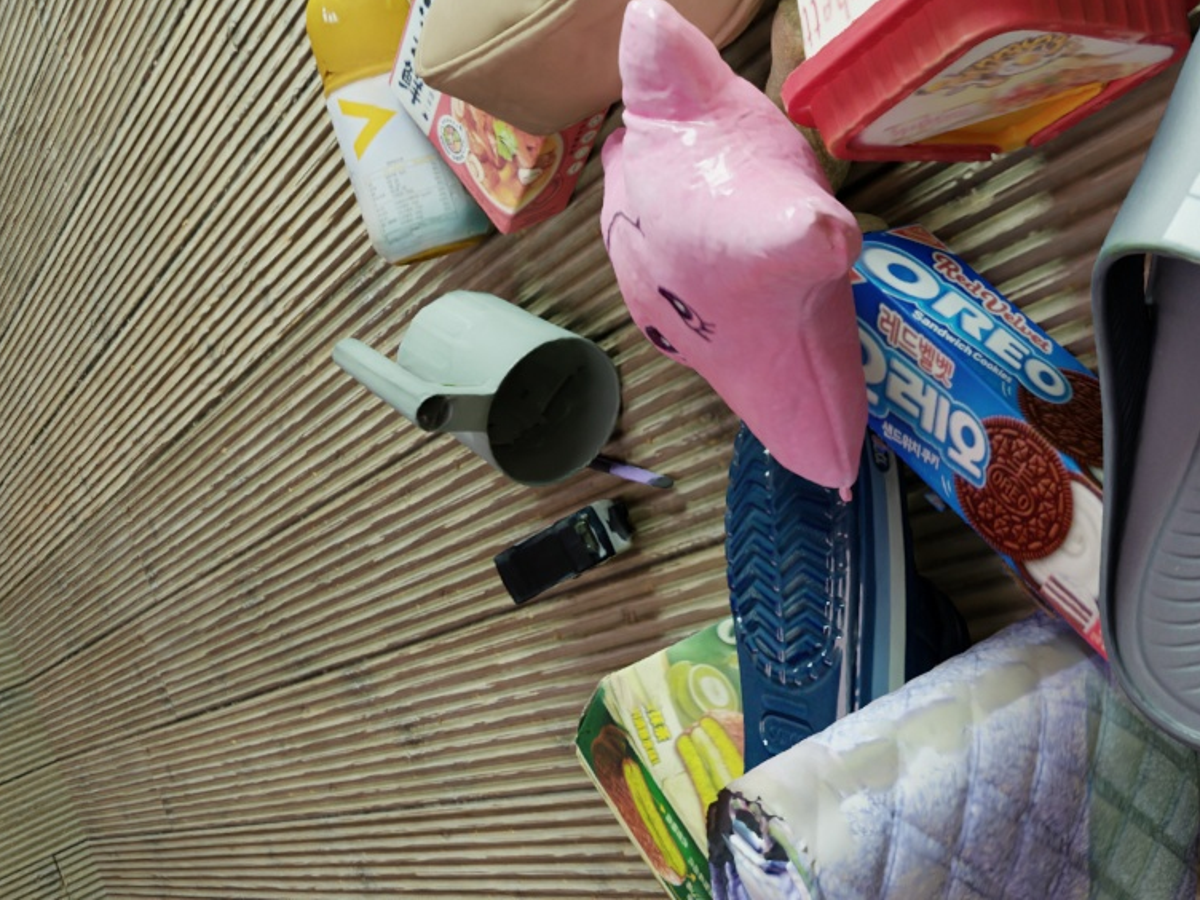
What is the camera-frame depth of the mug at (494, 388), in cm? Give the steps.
Opposite edges: (346, 339), (582, 470)
Real size parallel to the image plane ≈ 14.5 cm
Size in pixels = √((582 − 346)² + (470 − 339)²) = 270 px
Focal length ≈ 1460 px
Depth = focal length × real size ÷ size in pixels = 1460 × 14.5 ÷ 270 = 78.4 cm
